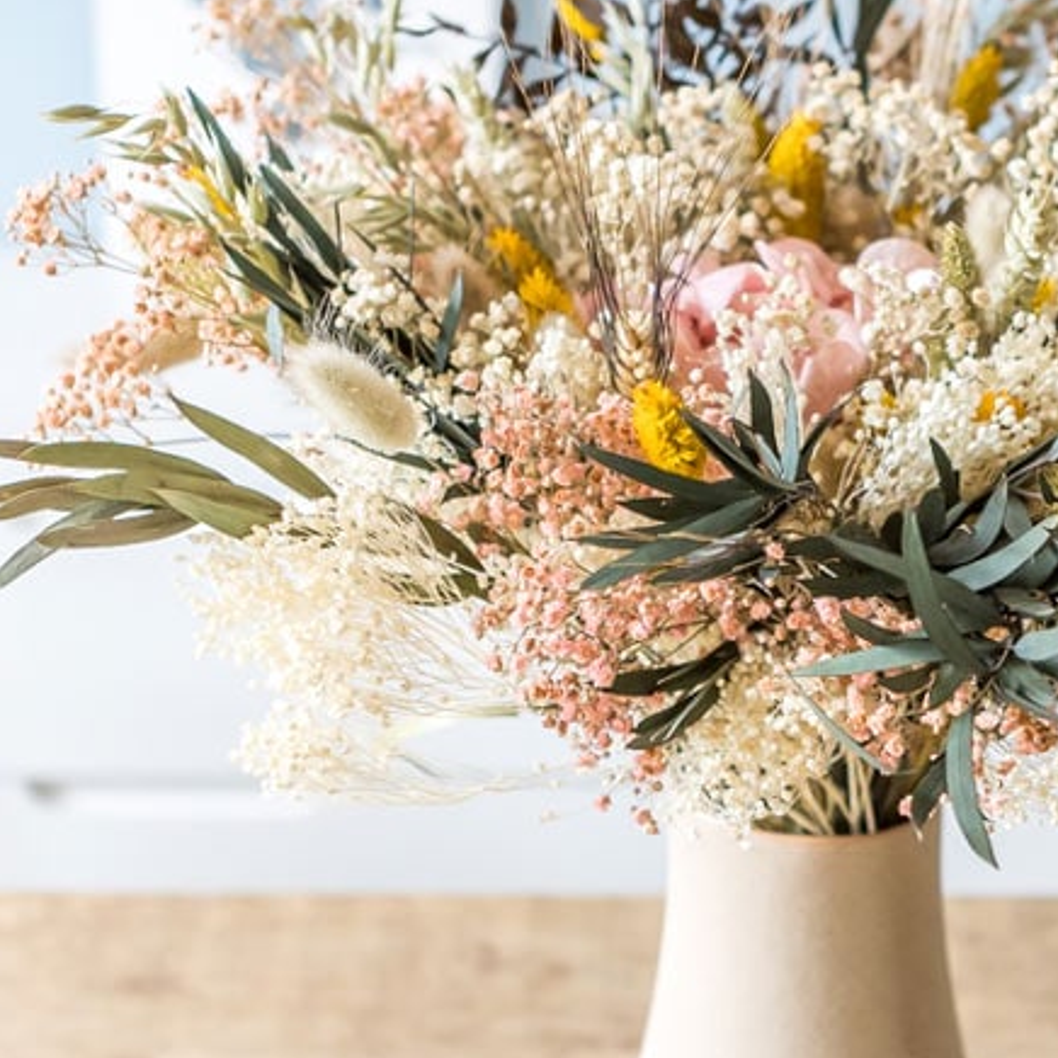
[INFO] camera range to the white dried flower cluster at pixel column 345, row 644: 98 cm
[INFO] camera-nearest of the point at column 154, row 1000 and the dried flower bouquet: The dried flower bouquet
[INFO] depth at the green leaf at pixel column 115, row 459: 98 cm
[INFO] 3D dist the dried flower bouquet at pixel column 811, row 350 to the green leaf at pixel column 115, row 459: 19 cm
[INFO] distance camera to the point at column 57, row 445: 97 cm
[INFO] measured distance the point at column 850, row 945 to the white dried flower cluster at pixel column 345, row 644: 17 cm
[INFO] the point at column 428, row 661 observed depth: 101 cm
